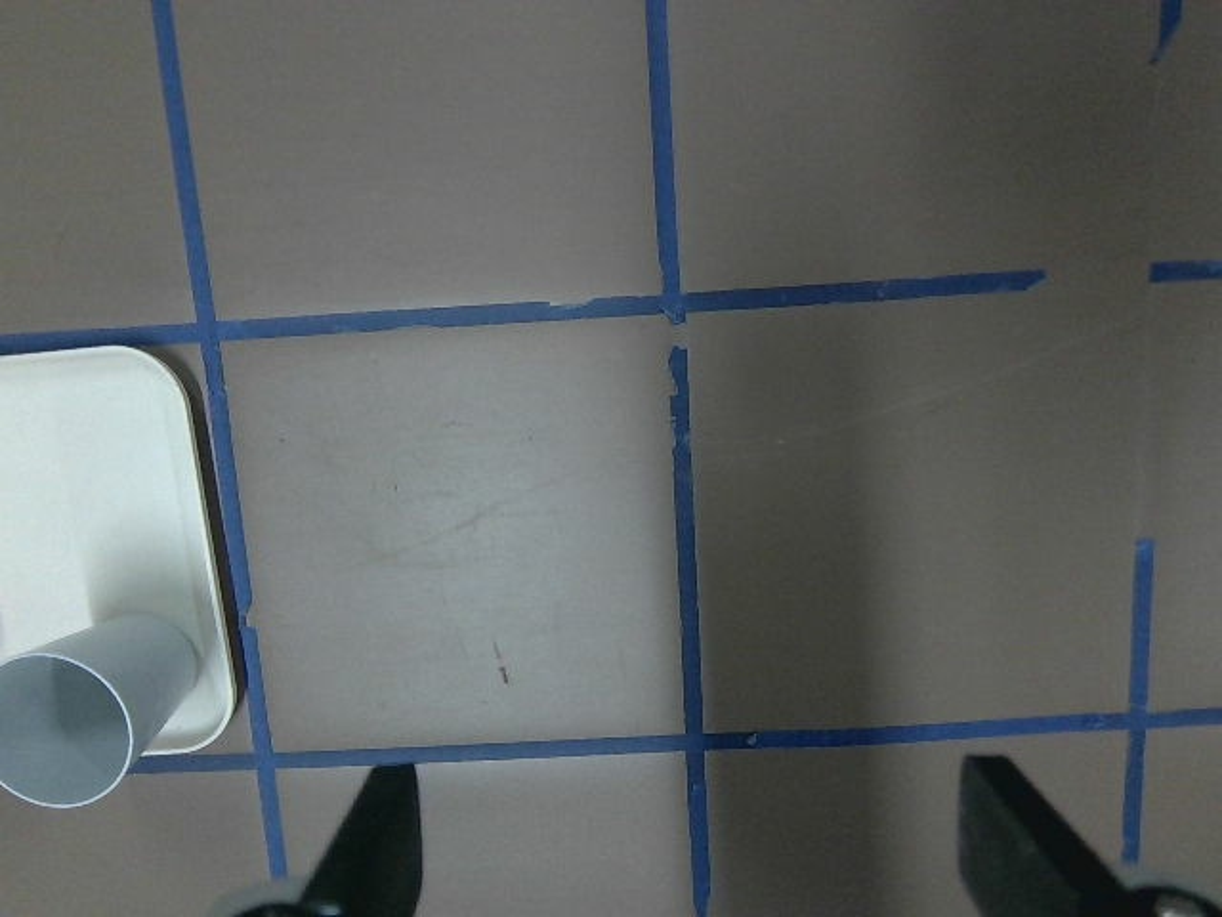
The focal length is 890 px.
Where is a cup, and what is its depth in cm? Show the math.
Location: (86, 698)
Endpoints: (99, 623), (99, 797)
Apparent size = 797 - 623 = 174 px
True size ≈ 8.5 cm
Distance from the camera = focal length × true size / apparent size = 890 × 8.5 / 174 = 43.5 cm
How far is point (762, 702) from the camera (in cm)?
48.6
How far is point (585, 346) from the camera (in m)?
0.454
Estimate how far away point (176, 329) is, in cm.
45.7
